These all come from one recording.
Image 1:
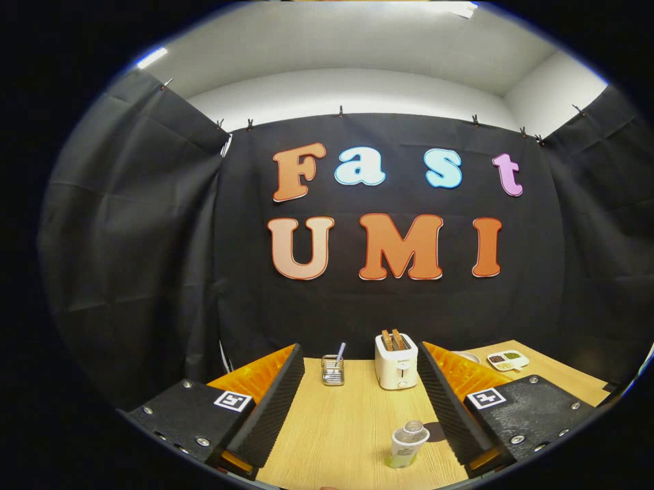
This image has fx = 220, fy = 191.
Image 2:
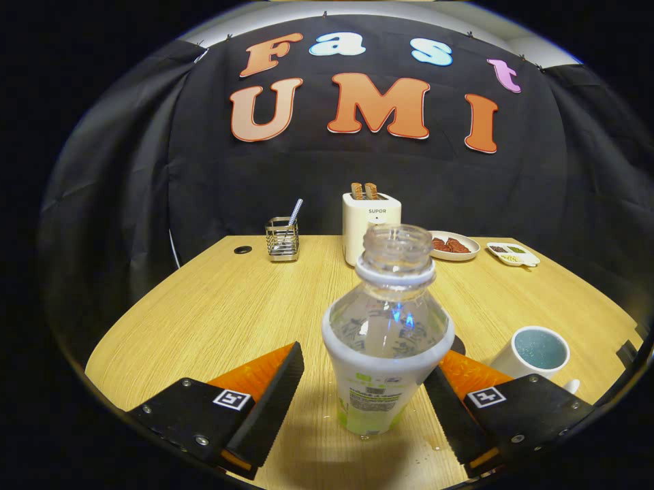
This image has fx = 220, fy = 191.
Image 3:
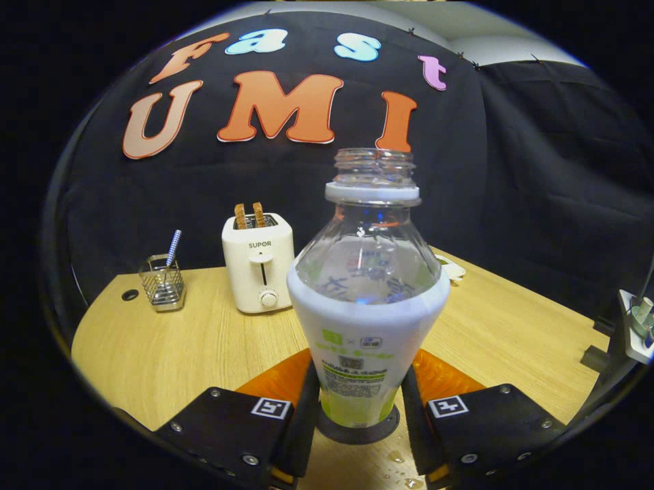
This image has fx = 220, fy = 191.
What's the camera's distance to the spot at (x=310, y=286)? 7.5 cm
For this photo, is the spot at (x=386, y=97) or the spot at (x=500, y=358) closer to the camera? the spot at (x=500, y=358)
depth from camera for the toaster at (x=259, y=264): 31.8 cm
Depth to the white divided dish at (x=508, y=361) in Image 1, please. 49.8 cm
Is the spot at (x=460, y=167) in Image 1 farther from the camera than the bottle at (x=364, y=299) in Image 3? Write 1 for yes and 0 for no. 1
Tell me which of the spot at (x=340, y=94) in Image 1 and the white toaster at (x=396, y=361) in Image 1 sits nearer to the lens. the white toaster at (x=396, y=361) in Image 1
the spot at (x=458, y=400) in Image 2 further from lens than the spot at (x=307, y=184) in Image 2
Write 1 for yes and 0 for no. 0
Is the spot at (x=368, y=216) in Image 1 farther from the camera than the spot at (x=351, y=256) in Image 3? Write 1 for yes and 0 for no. 1
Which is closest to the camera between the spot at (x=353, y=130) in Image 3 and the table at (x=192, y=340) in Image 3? the table at (x=192, y=340) in Image 3
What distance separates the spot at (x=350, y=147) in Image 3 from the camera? 63.0 cm
